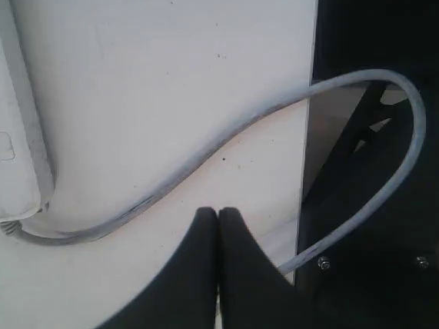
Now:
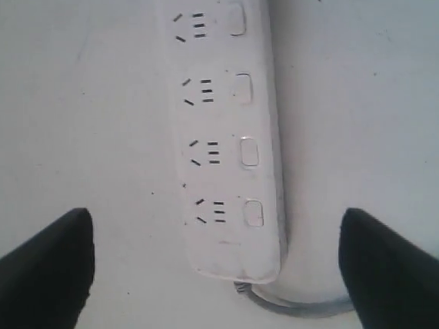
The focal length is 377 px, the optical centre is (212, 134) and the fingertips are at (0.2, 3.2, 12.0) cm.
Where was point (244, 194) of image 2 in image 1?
out of view
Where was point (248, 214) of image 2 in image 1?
out of view
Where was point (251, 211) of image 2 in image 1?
out of view
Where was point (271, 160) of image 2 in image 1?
[10, 86]
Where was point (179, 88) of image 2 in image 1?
out of view
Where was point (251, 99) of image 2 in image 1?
out of view
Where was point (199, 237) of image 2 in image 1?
out of view
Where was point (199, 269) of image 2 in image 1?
out of view
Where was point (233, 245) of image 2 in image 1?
out of view
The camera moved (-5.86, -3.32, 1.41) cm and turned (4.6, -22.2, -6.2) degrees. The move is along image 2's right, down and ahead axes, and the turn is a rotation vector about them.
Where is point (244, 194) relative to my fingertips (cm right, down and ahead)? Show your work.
Match in image 1: out of view, so can't triangulate
Depth ≈ 24.5 cm
Right of the camera = (x - centre x) · depth / focal length = (244 - 212) · 24.5 / 377 = 2.1 cm
Down from the camera = (y - centre y) · depth / focal length = (194 - 134) · 24.5 / 377 = 3.9 cm
Offset = (right, down, depth) - fingertips = (2.1, 3.9, 24.5) - (0.2, 3.2, 12.0) = (1.9, 0.7, 12.5) cm
Between the fingers? no
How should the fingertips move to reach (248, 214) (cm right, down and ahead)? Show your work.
Match in image 1: out of view, so can't triangulate
Depth ≈ 24.6 cm
Right of the camera = (x - centre x) · depth / focal length = (248 - 212) · 24.6 / 377 = 2.3 cm
Down from the camera = (y - centre y) · depth / focal length = (214 - 134) · 24.6 / 377 = 5.2 cm
Offset = (right, down, depth) - fingertips = (2.3, 5.2, 24.6) - (0.2, 3.2, 12.0) = (2.1, 2.0, 12.6) cm
Between the fingers? no
